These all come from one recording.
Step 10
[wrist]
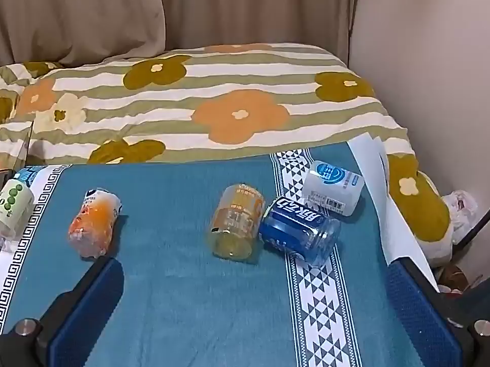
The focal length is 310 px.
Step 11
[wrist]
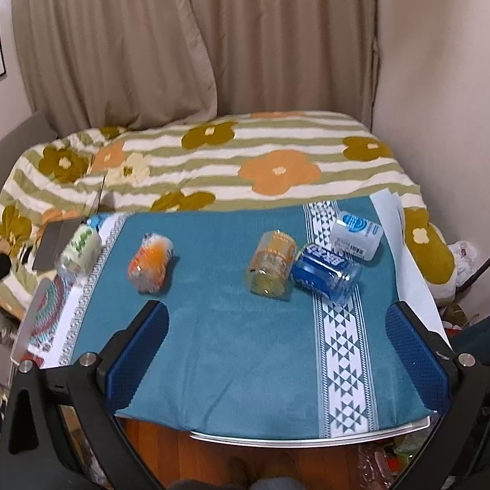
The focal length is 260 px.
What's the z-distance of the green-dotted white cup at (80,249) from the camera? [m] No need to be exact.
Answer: 0.38 m
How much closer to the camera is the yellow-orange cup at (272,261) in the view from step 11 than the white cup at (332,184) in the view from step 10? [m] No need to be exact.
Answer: 0.06 m
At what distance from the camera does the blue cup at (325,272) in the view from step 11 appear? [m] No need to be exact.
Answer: 0.33 m
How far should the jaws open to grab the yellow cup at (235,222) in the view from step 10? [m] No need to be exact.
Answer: 0.06 m
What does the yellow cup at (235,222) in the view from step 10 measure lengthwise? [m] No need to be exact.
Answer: 0.10 m
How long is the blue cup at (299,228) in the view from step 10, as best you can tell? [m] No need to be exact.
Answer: 0.09 m
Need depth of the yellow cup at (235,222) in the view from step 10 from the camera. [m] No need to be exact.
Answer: 0.36 m
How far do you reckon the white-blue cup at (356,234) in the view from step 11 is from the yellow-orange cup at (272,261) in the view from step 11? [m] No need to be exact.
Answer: 0.14 m
